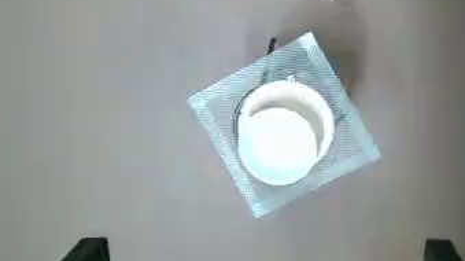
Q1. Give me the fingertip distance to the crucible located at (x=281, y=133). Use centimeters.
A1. 29.1 centimeters

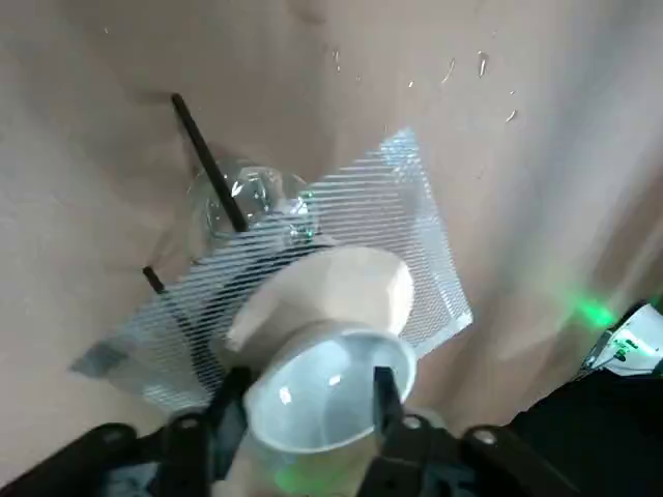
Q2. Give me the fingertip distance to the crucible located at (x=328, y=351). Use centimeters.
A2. 1.9 centimeters

